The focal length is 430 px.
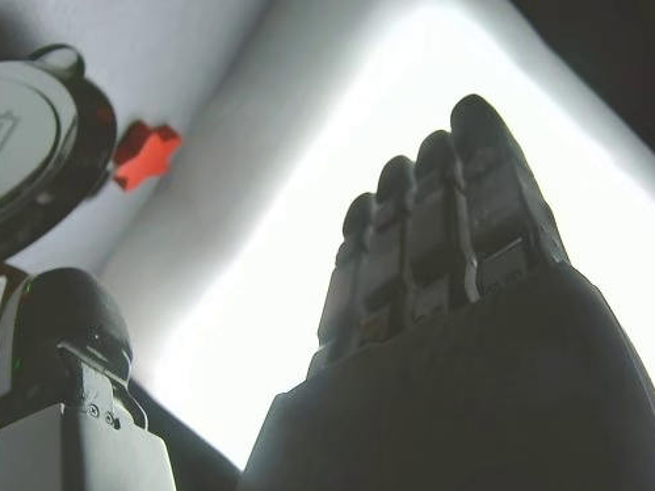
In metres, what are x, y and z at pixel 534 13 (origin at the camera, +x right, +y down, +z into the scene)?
(0.172, -0.192, 0.357)

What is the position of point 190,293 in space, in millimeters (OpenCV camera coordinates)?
(-139, 50, 451)

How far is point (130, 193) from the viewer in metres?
0.393

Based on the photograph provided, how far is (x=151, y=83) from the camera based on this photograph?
0.305m

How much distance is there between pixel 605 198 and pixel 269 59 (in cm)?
29.3

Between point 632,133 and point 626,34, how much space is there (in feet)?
0.292

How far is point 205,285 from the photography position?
1.458 feet

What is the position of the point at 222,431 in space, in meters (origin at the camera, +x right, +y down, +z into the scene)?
(-0.121, 0.215, 0.498)

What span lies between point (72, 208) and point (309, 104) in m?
0.190

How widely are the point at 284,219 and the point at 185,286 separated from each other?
13.3 centimetres

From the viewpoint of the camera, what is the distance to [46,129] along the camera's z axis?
0.257 m

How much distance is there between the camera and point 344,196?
1.254ft

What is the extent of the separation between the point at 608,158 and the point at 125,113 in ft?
1.174

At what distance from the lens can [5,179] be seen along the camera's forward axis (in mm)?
260

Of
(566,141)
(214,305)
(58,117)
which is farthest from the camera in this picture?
(214,305)

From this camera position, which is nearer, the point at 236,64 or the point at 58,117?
the point at 58,117

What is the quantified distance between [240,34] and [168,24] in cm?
7.7

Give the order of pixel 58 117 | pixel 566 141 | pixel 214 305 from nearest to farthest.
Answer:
pixel 58 117, pixel 566 141, pixel 214 305

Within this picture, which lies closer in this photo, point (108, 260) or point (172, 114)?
point (172, 114)

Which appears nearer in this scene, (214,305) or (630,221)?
(630,221)

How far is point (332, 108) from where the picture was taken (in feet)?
1.190

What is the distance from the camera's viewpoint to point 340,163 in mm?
375

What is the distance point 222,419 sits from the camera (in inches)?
19.38
